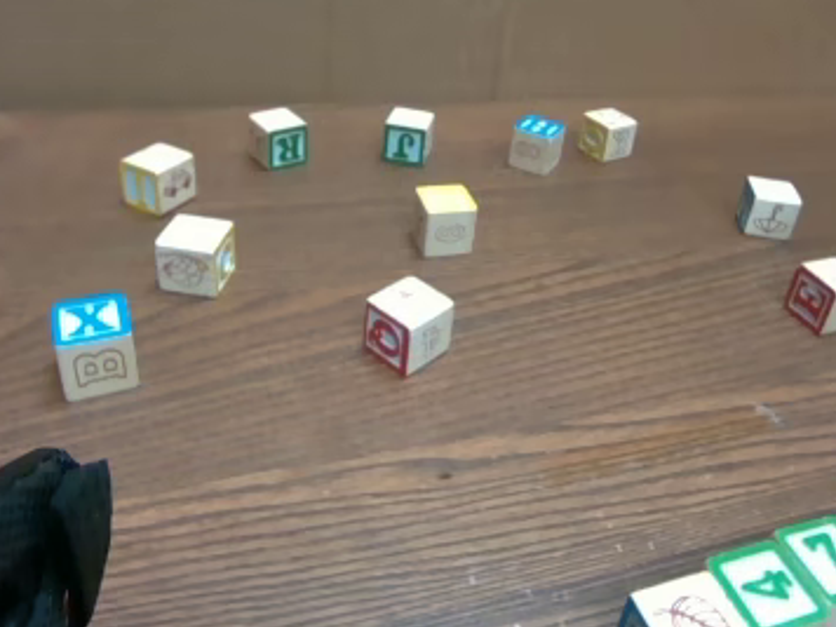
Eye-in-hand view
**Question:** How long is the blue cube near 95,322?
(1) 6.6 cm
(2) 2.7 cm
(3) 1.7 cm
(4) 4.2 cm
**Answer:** (4)

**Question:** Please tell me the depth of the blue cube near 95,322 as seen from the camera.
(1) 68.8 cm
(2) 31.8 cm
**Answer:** (2)

